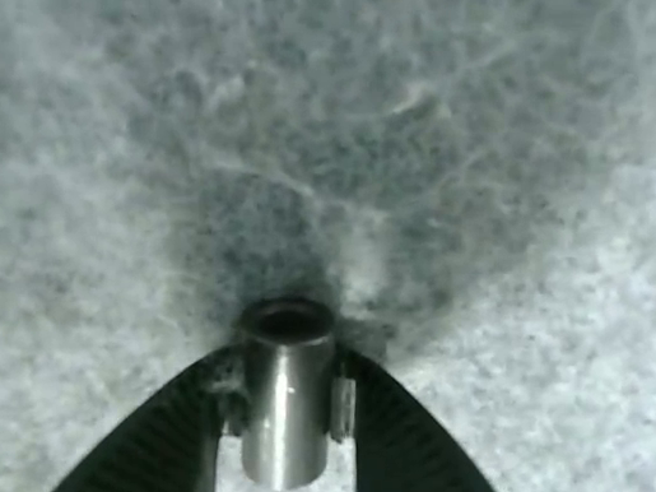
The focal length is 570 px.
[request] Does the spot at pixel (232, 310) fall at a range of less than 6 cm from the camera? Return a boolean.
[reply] False
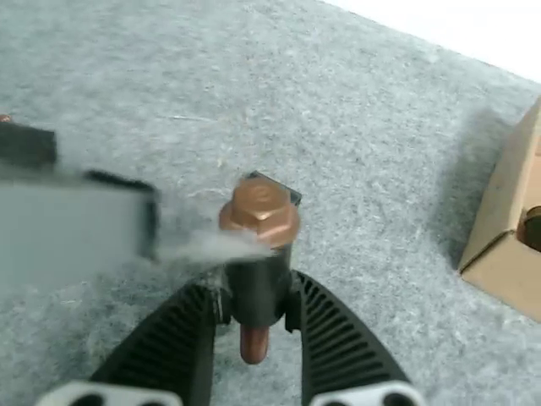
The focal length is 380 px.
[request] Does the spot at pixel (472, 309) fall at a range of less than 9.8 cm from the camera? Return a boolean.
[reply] False
